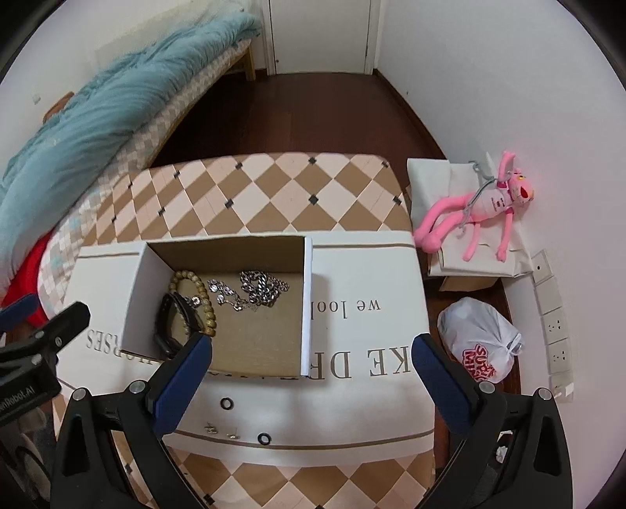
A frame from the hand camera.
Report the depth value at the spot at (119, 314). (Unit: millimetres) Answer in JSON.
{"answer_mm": 248}

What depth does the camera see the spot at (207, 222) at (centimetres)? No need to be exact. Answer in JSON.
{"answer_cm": 31}

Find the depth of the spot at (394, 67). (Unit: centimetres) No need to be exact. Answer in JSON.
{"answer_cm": 121}

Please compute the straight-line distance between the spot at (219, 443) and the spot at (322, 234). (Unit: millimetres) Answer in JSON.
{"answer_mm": 272}

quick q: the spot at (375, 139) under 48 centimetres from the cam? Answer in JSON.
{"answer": false}

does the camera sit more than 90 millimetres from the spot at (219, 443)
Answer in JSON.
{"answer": true}

